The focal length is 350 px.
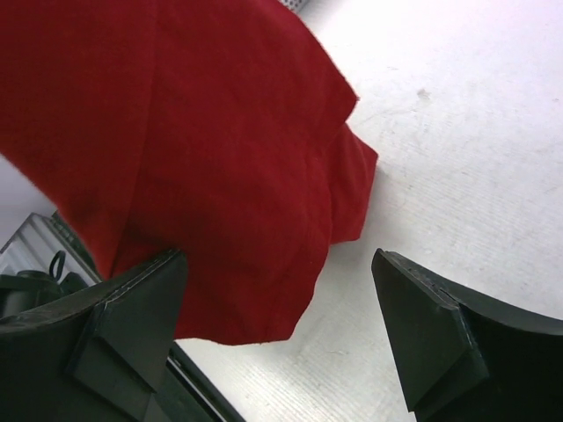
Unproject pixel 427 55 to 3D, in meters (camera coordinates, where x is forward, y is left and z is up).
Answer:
(0.454, -0.191, 0.212)

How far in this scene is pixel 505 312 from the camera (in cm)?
7.9

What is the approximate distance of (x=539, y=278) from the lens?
0.316 metres

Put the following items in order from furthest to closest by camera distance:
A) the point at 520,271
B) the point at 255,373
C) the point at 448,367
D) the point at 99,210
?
1. the point at 255,373
2. the point at 520,271
3. the point at 99,210
4. the point at 448,367

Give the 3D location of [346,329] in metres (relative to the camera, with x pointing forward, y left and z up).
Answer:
(0.358, -0.064, -0.119)

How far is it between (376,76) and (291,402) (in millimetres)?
417

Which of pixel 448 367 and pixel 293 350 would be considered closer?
pixel 448 367

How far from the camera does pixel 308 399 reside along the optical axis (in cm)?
34.5

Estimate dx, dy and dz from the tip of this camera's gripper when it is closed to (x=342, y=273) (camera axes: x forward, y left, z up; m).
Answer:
(0.232, -0.067, -0.047)

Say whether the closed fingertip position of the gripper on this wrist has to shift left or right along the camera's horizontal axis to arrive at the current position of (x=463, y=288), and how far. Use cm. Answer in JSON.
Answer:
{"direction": "right", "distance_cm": 5.3}

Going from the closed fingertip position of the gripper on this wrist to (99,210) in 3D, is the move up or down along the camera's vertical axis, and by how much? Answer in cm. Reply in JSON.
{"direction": "up", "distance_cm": 2.0}

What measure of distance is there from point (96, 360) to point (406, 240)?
34.2 centimetres

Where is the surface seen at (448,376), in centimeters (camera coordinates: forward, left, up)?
(8.5, -4.0, -4.0)

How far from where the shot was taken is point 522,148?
1.200 ft

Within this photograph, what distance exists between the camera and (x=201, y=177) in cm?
13.9

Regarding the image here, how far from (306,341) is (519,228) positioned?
243 millimetres

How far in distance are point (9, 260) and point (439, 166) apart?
0.704 m

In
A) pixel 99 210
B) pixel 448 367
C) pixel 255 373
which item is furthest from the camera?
pixel 255 373

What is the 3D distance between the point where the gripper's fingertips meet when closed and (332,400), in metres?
0.254

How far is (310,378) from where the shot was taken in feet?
1.155

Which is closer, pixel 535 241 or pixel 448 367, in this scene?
pixel 448 367

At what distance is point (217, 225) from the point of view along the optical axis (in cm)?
14.8

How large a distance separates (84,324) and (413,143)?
0.406 metres

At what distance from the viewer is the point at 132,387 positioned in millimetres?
96

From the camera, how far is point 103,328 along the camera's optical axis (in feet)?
0.261

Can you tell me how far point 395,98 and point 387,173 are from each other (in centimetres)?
11.0

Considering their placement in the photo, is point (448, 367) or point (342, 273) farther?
point (342, 273)
